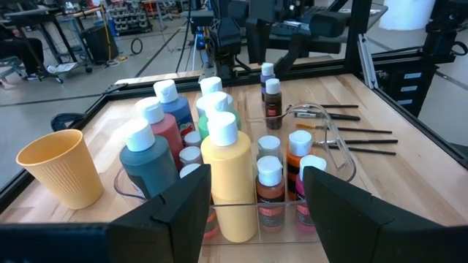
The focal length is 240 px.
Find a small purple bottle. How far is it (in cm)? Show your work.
Location: (174, 102)
Opposite edges: (159, 81), (192, 130)
Apparent size = √((192 − 159)² + (130 − 81)²) = 59 px
Physical size ≈ 7.9 cm
Distance = focal length × physical size ÷ apparent size = 240 × 7.9 ÷ 59 = 32.1 cm
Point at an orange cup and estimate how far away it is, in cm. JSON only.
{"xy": [49, 166], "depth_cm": 30.3}
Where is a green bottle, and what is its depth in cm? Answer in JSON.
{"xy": [216, 102], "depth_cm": 25.2}
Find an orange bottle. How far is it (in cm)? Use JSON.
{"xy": [300, 148], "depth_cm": 27.9}
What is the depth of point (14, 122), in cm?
260.3
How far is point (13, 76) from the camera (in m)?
4.001
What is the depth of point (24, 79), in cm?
368.0
